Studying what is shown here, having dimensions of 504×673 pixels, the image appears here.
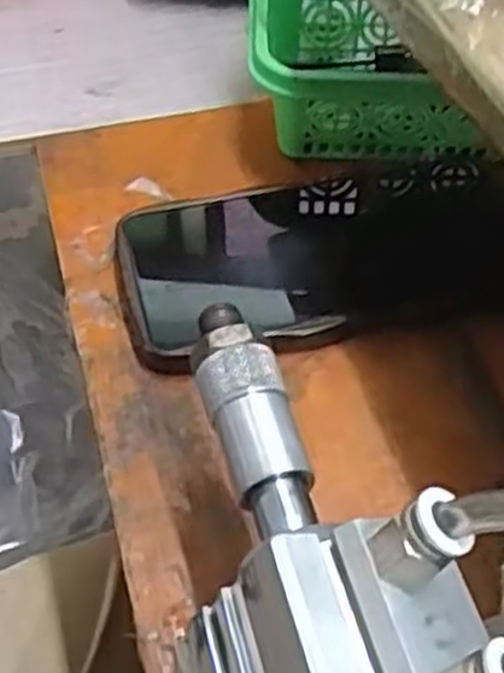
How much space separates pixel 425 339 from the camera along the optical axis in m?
0.342

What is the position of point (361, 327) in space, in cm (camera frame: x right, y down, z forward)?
(4.2, -0.4, 34.5)

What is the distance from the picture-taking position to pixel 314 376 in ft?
1.108

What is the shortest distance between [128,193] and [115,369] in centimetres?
9.1

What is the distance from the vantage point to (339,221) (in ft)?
1.402

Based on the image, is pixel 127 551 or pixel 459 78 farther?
pixel 127 551

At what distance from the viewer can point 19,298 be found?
0.776 meters

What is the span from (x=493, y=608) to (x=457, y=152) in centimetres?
25.3

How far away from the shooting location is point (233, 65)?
44.9 cm

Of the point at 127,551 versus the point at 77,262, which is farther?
the point at 77,262

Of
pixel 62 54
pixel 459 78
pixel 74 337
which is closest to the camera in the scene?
pixel 459 78

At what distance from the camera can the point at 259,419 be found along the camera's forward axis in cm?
24.5

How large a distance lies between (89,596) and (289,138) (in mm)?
264

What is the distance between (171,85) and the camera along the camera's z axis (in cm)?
44.9

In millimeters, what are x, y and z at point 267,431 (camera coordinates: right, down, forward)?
(4, 25, 244)

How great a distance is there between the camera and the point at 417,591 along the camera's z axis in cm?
19.8

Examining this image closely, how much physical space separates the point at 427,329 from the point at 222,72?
0.187 m

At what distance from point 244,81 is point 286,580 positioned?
30.7cm

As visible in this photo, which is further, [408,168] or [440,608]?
[408,168]

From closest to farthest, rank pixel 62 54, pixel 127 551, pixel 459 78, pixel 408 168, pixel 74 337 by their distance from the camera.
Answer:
1. pixel 459 78
2. pixel 127 551
3. pixel 74 337
4. pixel 408 168
5. pixel 62 54

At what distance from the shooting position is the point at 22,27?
18.39 inches

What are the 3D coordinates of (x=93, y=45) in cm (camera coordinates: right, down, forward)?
(-8.3, -15.2, 45.6)

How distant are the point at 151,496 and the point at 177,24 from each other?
281 millimetres
